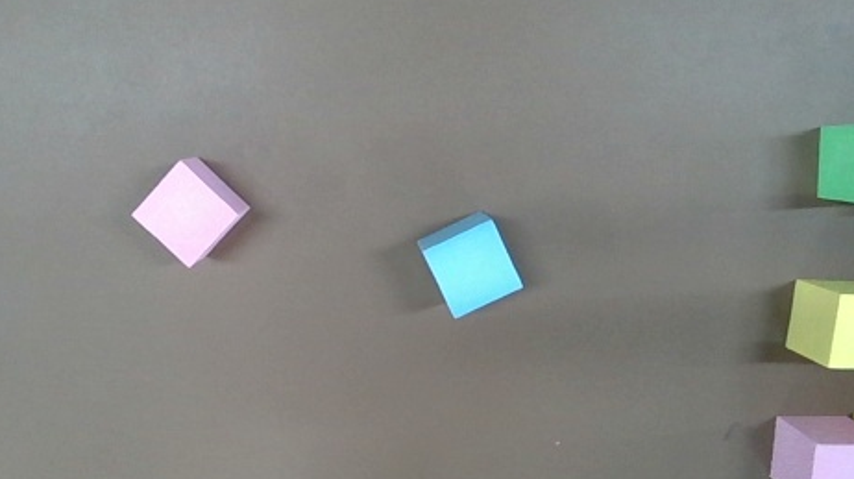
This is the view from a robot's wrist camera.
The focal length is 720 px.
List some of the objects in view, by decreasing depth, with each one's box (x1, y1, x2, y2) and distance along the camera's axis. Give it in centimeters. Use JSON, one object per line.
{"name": "pink cube", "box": [133, 157, 250, 268], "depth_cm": 56.5}
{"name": "blue cube", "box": [418, 213, 523, 318], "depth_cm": 56.0}

